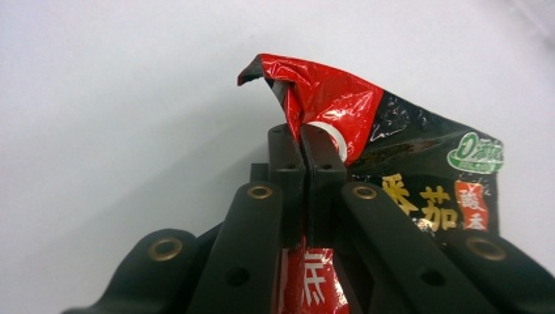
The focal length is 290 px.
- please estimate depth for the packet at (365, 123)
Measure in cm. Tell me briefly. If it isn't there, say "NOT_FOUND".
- Roughly 12.9 cm from the viewpoint.
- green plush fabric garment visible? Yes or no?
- no
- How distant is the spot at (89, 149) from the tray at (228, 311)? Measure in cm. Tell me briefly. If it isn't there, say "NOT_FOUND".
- NOT_FOUND
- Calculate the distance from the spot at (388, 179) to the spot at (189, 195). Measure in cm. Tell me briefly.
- Best guess: 9.8 cm.
